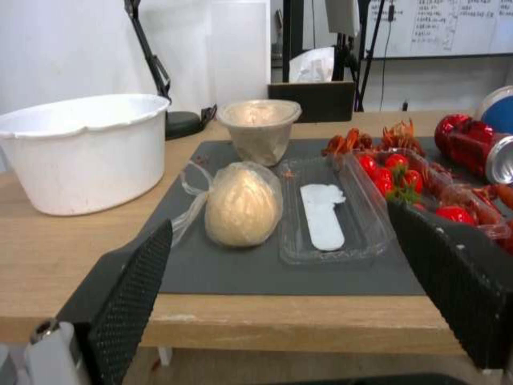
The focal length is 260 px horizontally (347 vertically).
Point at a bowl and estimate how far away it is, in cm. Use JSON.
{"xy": [260, 129], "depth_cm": 38.2}
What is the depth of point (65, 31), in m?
0.76
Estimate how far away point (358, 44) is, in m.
2.28
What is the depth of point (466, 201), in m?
0.28
